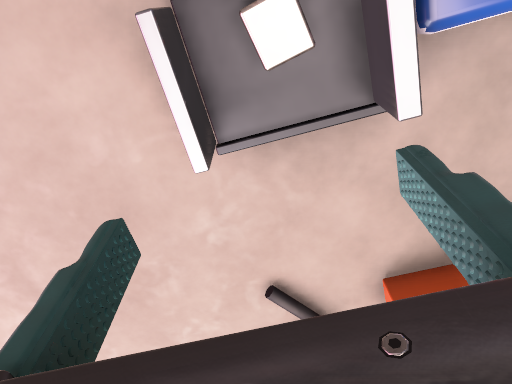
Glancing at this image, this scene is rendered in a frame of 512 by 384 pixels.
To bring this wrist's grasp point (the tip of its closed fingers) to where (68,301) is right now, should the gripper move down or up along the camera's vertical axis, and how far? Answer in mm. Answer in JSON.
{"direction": "down", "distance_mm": 27}

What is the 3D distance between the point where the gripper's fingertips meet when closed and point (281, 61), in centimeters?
15.2

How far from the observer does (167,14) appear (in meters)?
0.257

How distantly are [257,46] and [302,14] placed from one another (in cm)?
3.7

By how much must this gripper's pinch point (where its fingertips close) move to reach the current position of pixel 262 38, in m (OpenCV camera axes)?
(0.003, -0.112, 0.108)

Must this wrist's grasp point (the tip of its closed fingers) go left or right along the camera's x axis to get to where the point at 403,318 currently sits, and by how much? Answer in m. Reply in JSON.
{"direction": "right", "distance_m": 0.022}

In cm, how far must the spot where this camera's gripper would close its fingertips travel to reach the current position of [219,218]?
23.6

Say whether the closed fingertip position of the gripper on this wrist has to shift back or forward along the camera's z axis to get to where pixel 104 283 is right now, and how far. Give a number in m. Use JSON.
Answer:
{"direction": "back", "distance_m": 0.023}

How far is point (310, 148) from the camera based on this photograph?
1.150 ft

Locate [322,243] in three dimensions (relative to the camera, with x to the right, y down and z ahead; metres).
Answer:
(0.071, 0.055, 0.399)

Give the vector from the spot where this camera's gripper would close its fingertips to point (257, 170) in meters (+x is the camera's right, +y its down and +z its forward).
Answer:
(0.000, -0.026, 0.208)

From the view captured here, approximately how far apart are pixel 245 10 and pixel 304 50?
0.159ft

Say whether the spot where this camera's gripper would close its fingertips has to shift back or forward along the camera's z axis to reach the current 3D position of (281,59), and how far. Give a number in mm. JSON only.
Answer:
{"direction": "forward", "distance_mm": 114}

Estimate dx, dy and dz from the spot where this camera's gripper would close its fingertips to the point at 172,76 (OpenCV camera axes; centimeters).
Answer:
(-5.5, -8.0, 8.8)

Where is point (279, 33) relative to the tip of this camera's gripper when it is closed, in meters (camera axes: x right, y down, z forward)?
(0.015, -0.115, 0.106)

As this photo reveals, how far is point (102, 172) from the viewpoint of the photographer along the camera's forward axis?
14.17 inches

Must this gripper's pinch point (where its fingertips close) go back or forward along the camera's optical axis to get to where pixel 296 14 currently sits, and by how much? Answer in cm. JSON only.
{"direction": "forward", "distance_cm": 10.1}

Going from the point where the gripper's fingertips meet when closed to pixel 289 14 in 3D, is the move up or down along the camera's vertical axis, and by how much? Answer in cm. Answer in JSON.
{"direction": "up", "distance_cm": 12.6}

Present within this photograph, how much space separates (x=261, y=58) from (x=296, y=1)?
0.141 feet

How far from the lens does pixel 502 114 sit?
0.337m
